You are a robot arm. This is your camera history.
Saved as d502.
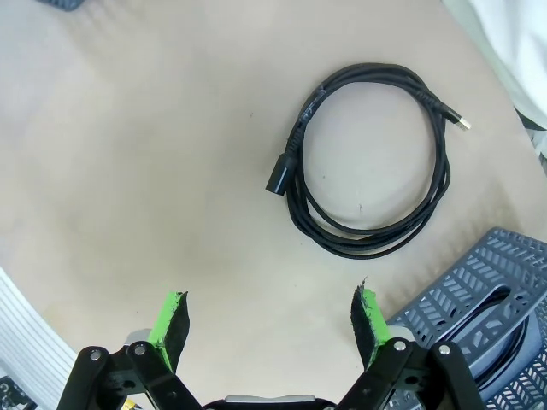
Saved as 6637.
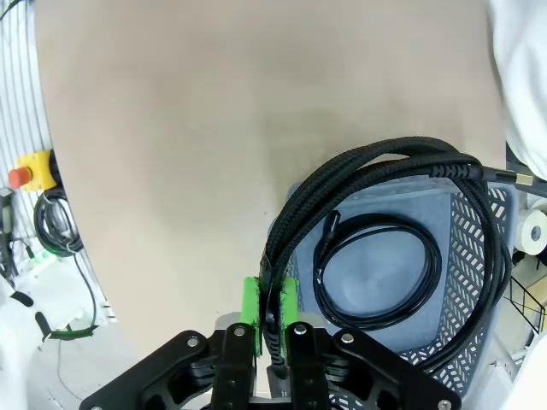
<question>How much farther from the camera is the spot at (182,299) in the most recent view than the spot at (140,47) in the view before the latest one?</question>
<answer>0.170 metres</answer>
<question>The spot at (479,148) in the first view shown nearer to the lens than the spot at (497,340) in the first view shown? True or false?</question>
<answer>false</answer>
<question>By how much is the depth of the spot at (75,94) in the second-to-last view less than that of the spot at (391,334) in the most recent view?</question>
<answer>0.157 metres</answer>
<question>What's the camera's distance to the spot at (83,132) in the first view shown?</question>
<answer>0.262 metres</answer>
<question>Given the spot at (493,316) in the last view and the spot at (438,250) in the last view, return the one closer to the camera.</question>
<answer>the spot at (493,316) in the last view</answer>
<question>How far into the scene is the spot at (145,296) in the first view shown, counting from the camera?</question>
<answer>0.301 metres</answer>
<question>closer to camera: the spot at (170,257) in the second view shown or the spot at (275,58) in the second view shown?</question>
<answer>the spot at (275,58) in the second view shown</answer>
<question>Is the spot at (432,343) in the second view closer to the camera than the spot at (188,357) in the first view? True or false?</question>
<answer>false</answer>
